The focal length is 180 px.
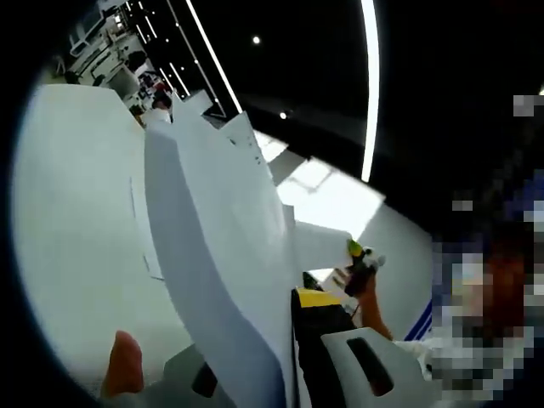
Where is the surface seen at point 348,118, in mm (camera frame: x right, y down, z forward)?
(1009, -1362, 2436)

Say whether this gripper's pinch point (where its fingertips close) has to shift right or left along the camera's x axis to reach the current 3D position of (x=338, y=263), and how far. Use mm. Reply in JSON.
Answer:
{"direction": "right", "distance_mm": 127}

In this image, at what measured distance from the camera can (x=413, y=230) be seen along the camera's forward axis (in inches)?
102.52

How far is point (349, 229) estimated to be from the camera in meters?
2.824

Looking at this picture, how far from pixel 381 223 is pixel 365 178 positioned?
0.820 metres

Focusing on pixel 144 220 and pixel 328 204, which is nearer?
pixel 144 220

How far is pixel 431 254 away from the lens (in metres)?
2.278

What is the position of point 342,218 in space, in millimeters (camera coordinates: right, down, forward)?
(984, 221, 2942)

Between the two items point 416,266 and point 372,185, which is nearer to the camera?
point 416,266

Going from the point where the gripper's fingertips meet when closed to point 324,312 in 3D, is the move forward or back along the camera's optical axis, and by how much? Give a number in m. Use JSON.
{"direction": "back", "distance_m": 0.046}

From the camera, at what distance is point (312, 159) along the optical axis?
3.780 metres

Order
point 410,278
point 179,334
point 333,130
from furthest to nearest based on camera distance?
point 333,130 → point 410,278 → point 179,334

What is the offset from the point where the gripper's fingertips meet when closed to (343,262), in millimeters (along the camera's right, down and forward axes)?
(142, 81, 265)

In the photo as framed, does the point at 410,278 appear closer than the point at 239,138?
No

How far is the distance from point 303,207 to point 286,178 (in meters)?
0.770

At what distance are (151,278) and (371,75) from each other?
208.2cm

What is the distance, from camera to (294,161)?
382.4 cm

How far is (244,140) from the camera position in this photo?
1.336 m

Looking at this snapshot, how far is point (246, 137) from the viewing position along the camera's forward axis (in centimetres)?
132.9

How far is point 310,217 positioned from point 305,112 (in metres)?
1.907

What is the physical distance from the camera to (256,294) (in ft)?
0.247

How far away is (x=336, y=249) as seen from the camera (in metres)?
0.383

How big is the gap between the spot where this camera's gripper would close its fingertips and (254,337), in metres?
0.065

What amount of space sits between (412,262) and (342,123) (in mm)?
2575

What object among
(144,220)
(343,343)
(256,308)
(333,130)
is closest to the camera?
(343,343)

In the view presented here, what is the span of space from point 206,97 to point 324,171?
3.596 m

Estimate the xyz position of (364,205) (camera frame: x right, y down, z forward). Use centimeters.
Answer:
(144.5, -1.1, 302.1)
